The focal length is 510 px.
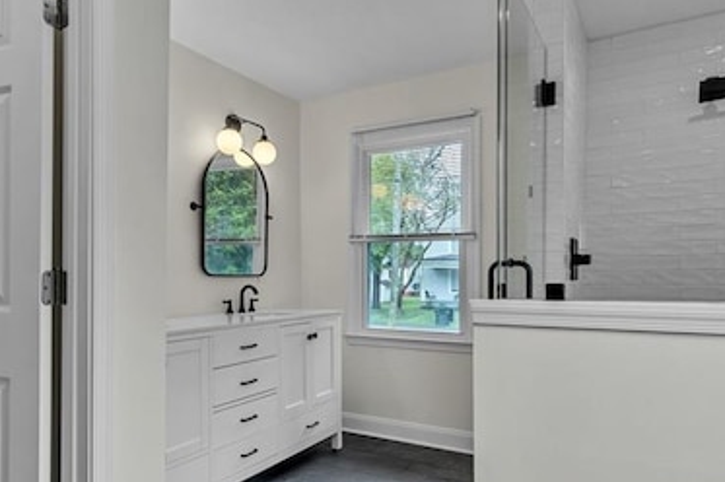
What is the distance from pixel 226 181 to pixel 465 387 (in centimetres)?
207

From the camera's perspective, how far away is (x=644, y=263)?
91.0 inches

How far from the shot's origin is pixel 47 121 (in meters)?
1.33

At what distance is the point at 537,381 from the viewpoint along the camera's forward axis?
1473 mm

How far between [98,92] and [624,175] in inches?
86.4

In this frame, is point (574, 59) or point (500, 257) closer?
point (500, 257)

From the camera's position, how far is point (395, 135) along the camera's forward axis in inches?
148

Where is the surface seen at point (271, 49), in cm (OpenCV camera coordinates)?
(-56, -113, 321)

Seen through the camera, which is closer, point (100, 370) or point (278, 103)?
point (100, 370)

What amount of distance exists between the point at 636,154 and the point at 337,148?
83.0 inches

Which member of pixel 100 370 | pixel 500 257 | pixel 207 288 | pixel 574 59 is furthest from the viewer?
pixel 207 288

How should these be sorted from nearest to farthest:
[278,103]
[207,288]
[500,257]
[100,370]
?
[100,370], [500,257], [207,288], [278,103]

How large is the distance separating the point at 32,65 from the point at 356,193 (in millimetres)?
2655

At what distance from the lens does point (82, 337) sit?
1.27m

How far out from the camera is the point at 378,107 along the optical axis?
382 centimetres

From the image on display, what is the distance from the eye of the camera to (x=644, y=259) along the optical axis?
7.62ft

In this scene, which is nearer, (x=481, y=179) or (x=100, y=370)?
(x=100, y=370)

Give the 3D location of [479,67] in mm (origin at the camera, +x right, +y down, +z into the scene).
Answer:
(746, -1102, 3494)

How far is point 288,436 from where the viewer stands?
2.84 meters

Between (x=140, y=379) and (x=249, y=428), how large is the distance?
1.29m

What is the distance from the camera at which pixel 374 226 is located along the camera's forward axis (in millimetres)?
3815

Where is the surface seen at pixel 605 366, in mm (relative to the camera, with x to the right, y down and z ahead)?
(663, 349, 1399)

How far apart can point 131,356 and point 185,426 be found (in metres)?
0.95
